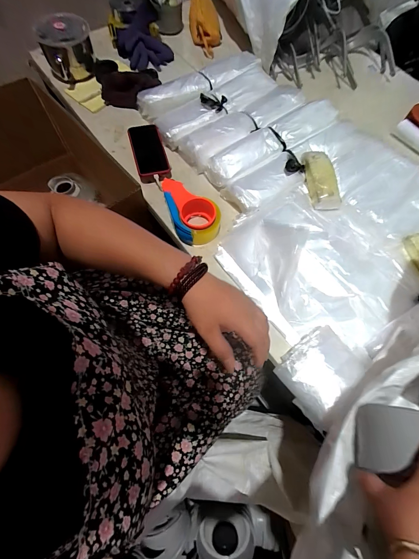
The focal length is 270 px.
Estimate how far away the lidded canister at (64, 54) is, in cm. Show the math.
Endpoints: (54, 13), (83, 82)
Actual size ~ 21.4 cm
Size in pixels = sqrt((83 - 54)**2 + (82 - 13)**2) = 75 px
Distance = focal length * actual size / size in pixels = 270 * 21.4 / 75 = 77.0 cm
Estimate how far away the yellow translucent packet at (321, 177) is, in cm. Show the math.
Endpoints: (315, 151), (327, 210)
Actual size ~ 14.7 cm
Size in pixels = sqrt((327 - 315)**2 + (210 - 151)**2) = 60 px
Distance = focal length * actual size / size in pixels = 270 * 14.7 / 60 = 66.2 cm
